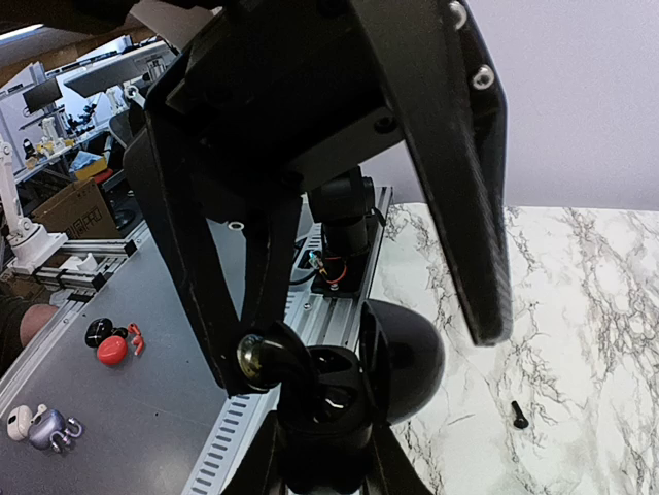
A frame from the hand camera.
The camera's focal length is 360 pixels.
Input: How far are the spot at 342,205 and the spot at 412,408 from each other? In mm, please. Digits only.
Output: 401
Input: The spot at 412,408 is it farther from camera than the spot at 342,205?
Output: No.
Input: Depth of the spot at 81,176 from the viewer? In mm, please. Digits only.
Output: 2411
